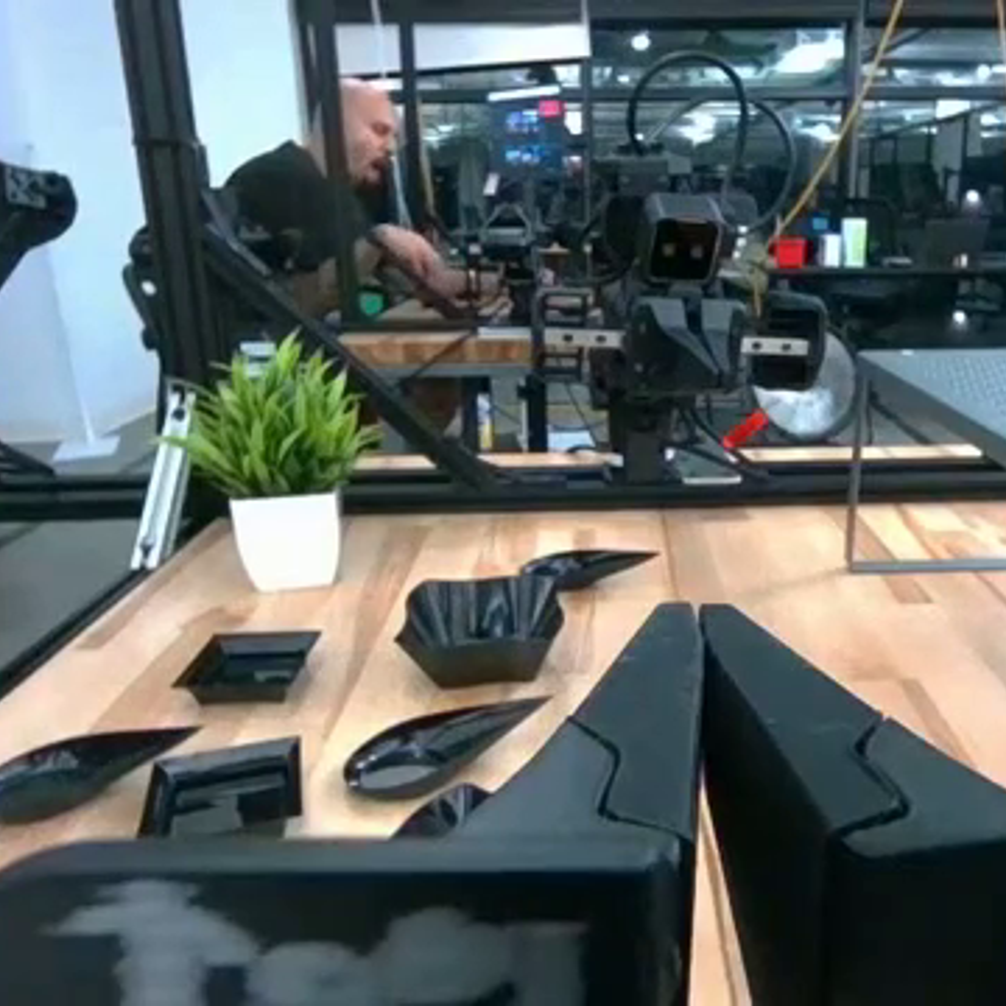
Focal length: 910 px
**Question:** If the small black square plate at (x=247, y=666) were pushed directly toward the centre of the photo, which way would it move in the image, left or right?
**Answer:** right

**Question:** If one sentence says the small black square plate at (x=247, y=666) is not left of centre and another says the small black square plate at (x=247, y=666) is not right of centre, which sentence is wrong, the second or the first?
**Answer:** the first

